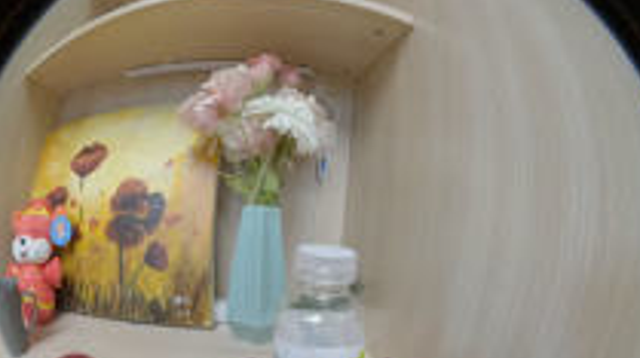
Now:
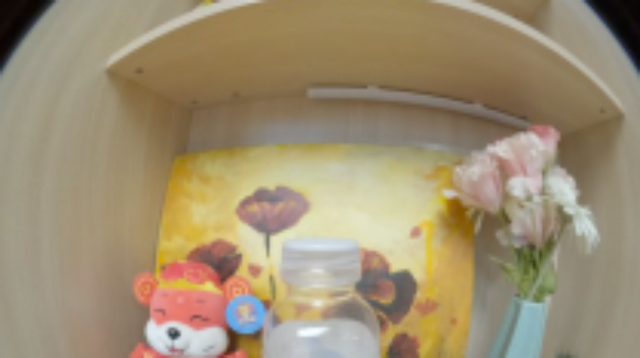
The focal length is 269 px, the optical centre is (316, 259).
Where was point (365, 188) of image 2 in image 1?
[143, 135]
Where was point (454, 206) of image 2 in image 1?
[205, 140]
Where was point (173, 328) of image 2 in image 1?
[22, 239]
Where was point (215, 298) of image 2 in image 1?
[46, 219]
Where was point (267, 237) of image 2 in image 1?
[82, 178]
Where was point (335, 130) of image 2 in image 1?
[141, 98]
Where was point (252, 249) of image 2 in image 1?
[74, 188]
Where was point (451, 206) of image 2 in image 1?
[202, 141]
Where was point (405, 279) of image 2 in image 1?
[157, 198]
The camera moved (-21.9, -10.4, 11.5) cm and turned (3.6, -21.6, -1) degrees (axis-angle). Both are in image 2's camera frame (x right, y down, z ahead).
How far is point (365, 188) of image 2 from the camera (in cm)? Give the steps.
In image 1: (143, 135)
Lens distortion: too large to triangulate
Depth by eye ≈ 35.9 cm
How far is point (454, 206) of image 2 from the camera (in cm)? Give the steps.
In image 1: (205, 140)
Lens distortion: too large to triangulate
Depth by eye ≈ 33.7 cm
